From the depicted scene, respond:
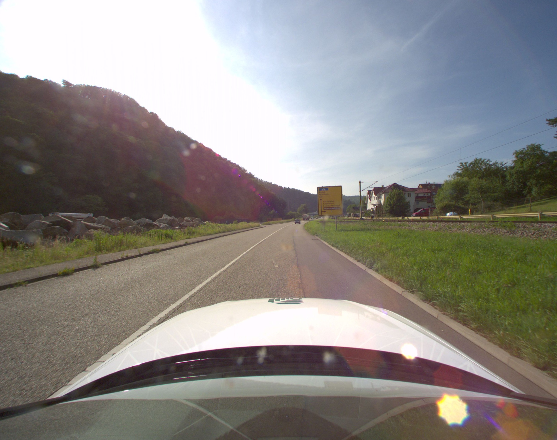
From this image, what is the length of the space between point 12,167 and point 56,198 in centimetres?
1095

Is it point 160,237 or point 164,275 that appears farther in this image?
point 160,237

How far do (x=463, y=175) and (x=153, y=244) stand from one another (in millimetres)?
61483

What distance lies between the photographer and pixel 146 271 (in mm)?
6395

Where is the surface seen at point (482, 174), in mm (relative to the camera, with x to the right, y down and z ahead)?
(42589, -9290, 44242)

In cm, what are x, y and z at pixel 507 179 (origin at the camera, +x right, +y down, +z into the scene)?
(4568, -793, 4240)

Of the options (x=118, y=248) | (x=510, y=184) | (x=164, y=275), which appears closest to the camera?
(x=164, y=275)

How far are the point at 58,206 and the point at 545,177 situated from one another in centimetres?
11270

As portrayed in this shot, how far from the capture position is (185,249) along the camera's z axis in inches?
430

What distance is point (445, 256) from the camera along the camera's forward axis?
5387 mm

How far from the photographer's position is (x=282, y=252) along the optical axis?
32.2 feet

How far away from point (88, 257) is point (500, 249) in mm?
13563

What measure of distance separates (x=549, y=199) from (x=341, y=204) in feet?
124

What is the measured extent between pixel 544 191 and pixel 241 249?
55179mm

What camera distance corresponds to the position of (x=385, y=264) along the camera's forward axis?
5.76m

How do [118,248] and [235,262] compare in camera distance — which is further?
[118,248]

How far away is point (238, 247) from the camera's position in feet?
39.1

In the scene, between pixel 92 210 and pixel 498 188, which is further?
pixel 92 210

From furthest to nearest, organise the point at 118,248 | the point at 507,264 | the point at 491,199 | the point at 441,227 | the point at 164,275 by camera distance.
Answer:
the point at 491,199
the point at 441,227
the point at 118,248
the point at 164,275
the point at 507,264

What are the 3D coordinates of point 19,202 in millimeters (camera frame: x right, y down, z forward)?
(-71875, -4530, 56939)

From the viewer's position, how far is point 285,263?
24.6ft

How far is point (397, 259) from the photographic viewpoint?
6.16 metres

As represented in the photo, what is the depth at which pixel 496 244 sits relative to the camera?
20.7ft
